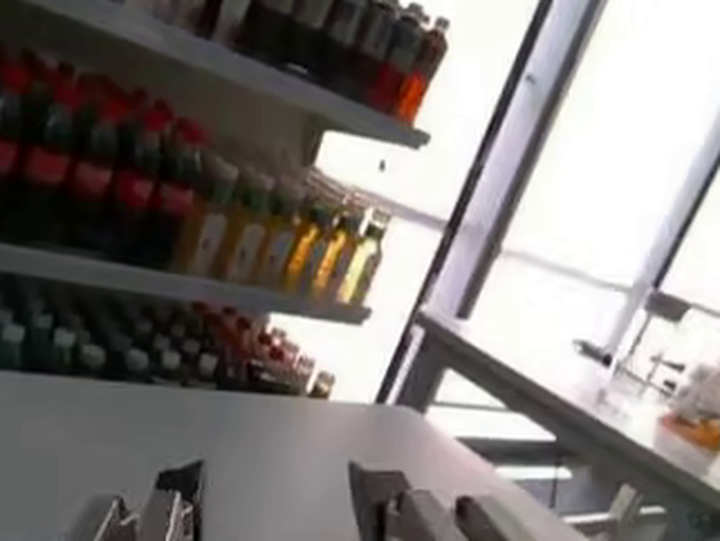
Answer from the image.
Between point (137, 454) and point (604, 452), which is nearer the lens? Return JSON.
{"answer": "point (137, 454)"}
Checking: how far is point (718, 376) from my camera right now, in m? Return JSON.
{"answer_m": 1.25}
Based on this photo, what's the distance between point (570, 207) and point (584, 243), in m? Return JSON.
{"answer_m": 0.20}
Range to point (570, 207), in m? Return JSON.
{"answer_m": 2.84}
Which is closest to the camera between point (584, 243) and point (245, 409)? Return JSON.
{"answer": "point (245, 409)"}
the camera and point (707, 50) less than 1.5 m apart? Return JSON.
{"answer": false}
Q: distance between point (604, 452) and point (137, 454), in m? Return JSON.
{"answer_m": 0.83}
